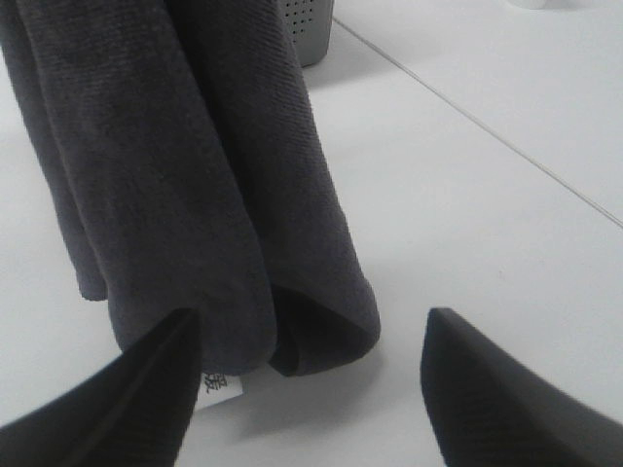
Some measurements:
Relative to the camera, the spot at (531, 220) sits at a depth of 33.2 cm.
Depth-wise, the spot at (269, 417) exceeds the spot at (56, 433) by 16.7 cm.
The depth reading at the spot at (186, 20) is 11.5 cm.
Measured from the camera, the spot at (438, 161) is 38.1 cm away.
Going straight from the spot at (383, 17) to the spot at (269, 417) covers 45.5 cm.
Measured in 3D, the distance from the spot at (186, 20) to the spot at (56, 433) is 9.0 cm.
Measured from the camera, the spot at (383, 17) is 54.4 cm away.
